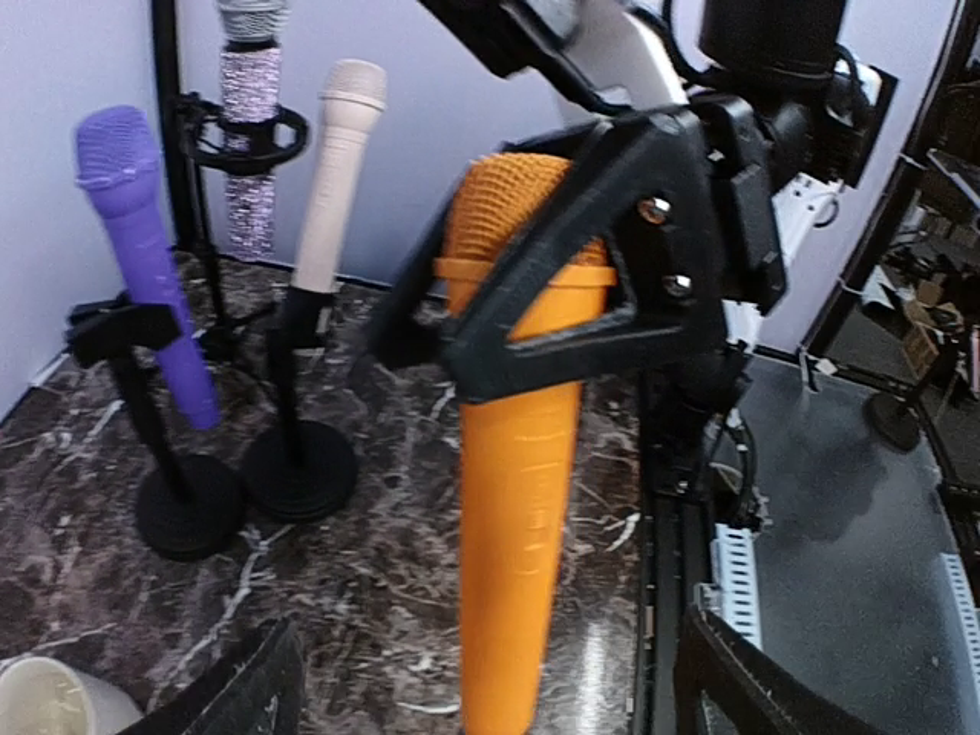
aim check on the orange microphone at column 518, row 437, tolerance 4 cm -> Yes.
Lining up with the purple microphone at column 117, row 152 — what's the left/right and up/down move for the gripper? -> Left 18.3 cm, up 10.3 cm.
Ignoring left-right and up-down, how far ahead of the fingers along the gripper's axis is the orange microphone at column 518, row 437? -> 5.9 cm.
Is the gripper going to be short of the purple microphone at column 117, row 152 even after moving 40 cm in the direction it points? -> No.
Which way, and how far, should the hand shift sideways to be centered on the black stand at column 192, row 501? -> Left 25.7 cm.
